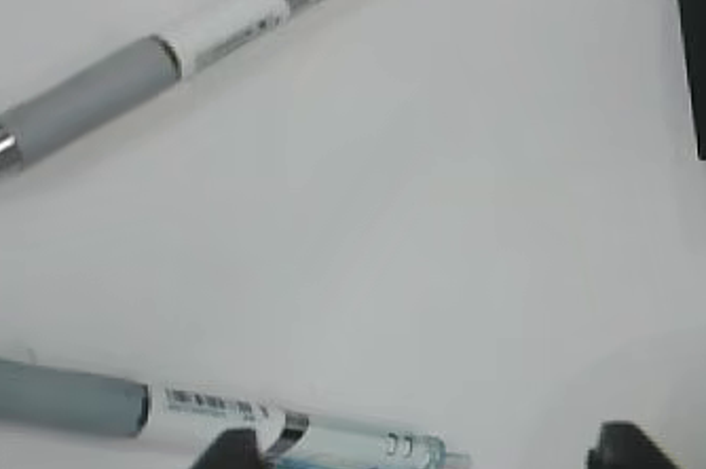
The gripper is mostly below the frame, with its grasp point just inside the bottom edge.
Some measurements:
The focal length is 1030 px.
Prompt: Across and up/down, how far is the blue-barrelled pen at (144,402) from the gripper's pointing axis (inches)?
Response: 2.2 inches left and 1.8 inches down

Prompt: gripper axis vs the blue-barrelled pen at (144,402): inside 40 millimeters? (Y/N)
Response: N

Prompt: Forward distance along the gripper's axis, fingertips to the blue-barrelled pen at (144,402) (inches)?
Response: 3.3 inches

